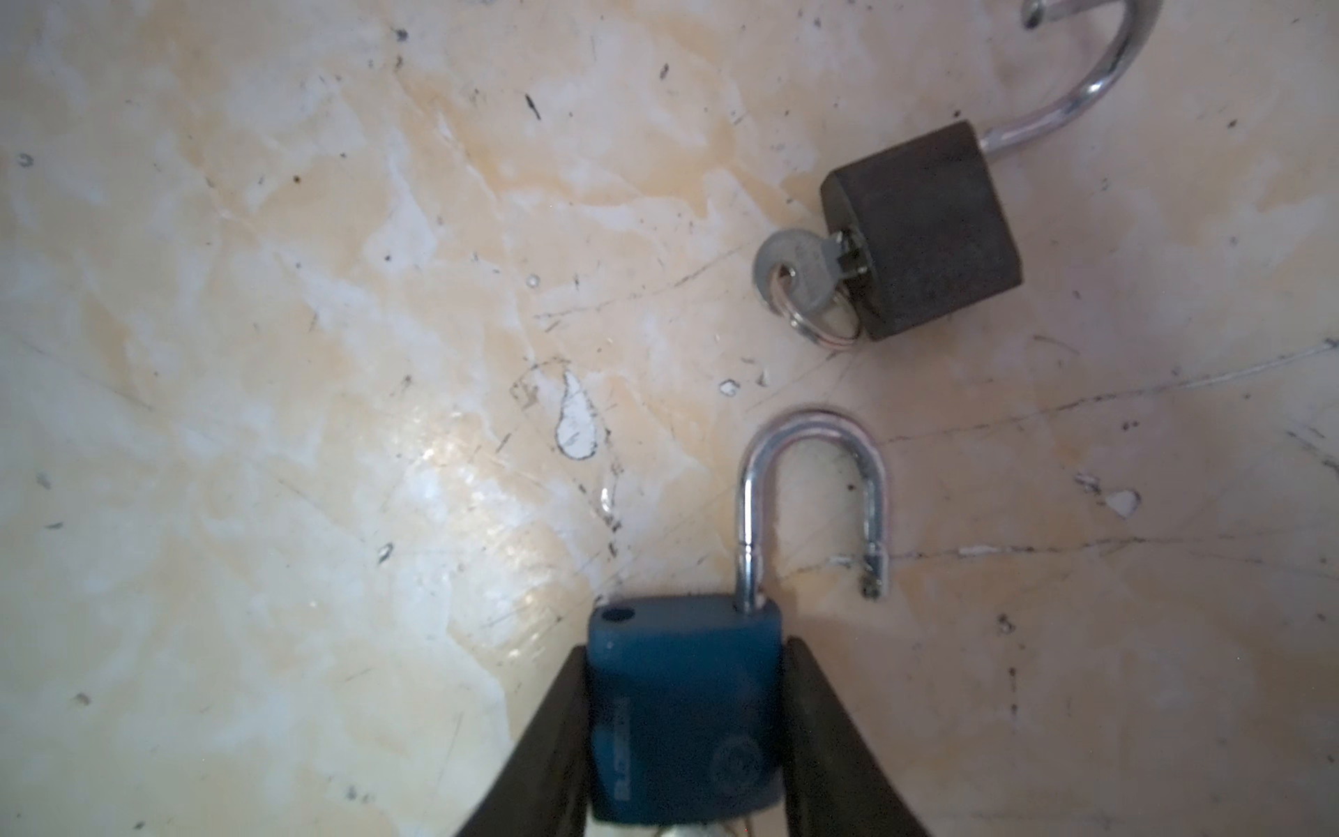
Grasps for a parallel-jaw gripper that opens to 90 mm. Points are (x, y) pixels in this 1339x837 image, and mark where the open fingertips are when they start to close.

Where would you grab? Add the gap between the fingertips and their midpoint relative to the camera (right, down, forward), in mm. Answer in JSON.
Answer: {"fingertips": [[819, 121], [909, 392]], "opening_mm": 55, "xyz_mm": [38, -29, 96]}

